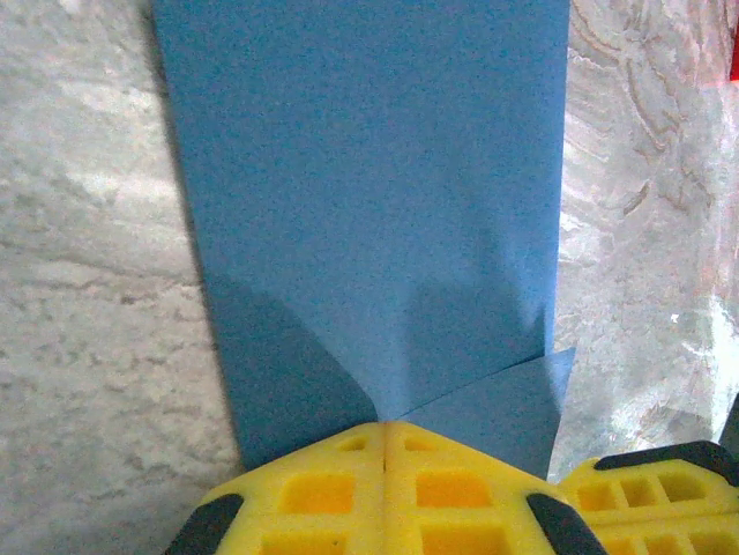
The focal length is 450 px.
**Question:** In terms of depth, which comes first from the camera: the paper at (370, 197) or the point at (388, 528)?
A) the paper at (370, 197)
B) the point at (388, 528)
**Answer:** B)

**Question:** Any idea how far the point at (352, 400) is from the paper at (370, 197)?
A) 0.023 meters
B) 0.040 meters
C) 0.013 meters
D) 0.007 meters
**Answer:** B)

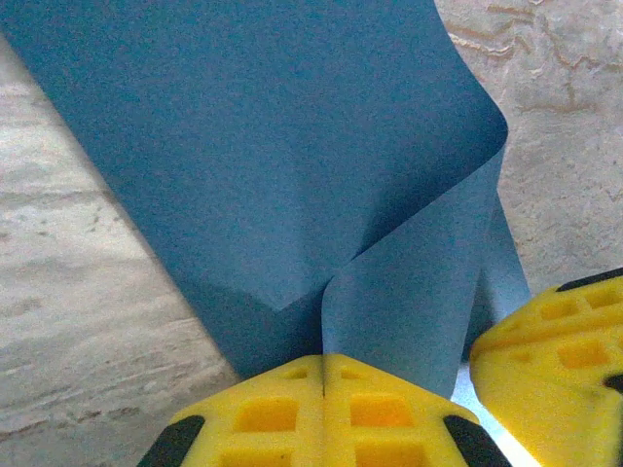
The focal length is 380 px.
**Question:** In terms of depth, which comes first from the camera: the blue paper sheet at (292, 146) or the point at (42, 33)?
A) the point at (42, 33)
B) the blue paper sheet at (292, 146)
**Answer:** A)

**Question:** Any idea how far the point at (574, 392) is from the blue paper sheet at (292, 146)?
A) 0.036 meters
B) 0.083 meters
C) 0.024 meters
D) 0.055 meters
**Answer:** B)

